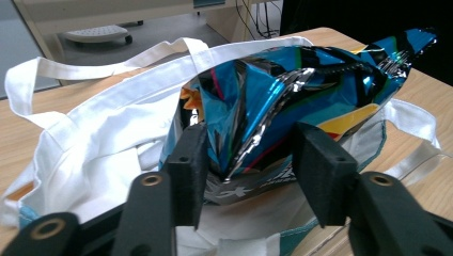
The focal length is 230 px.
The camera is 23 cm above the tabletop.
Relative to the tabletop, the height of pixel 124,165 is 2 cm.
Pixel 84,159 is 6 cm above the tabletop.
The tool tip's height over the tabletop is 14 cm.
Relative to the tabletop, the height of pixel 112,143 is 3 cm.
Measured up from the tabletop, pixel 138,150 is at 2 cm.
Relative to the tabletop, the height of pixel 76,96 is 0 cm.
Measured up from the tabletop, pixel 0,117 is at 0 cm.
